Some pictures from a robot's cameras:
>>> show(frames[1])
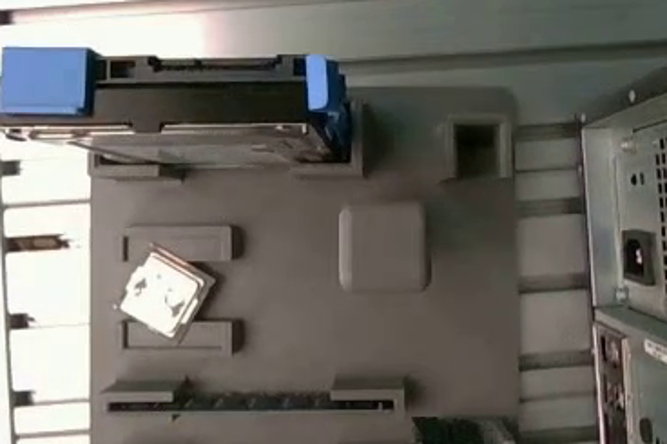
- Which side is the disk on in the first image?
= left
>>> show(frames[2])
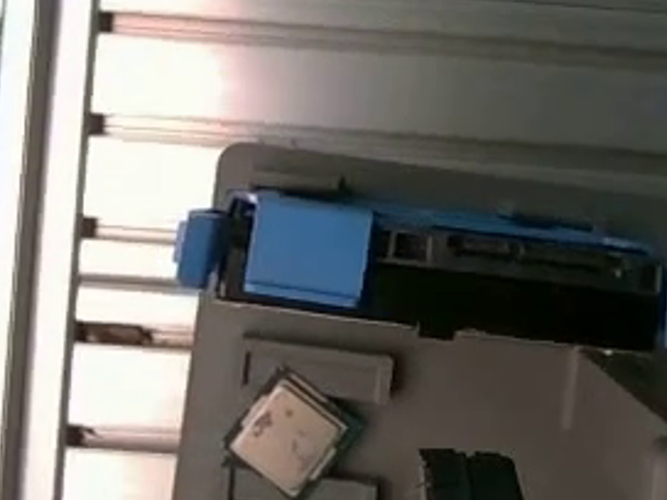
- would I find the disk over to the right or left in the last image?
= right
